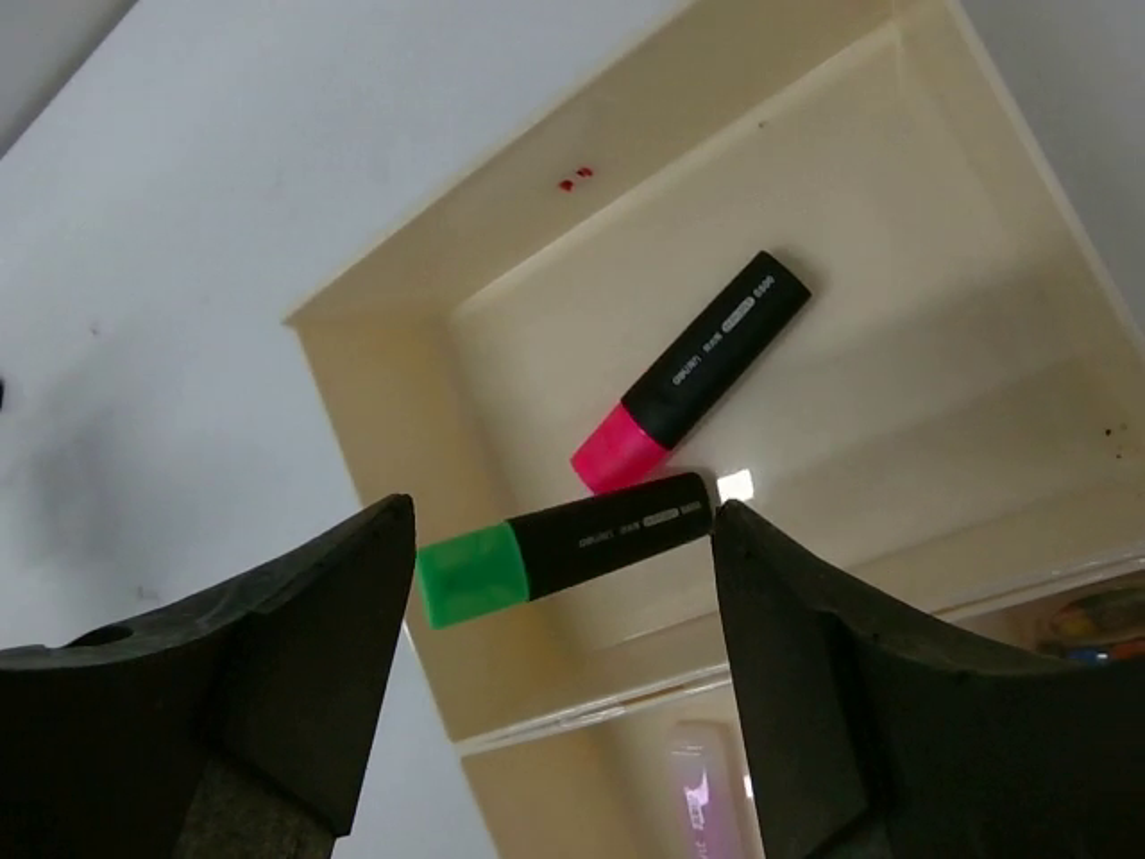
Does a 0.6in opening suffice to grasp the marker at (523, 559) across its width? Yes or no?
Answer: No.
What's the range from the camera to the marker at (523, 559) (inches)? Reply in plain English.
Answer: In this image, the depth of the marker at (523, 559) is roughly 8.5in.
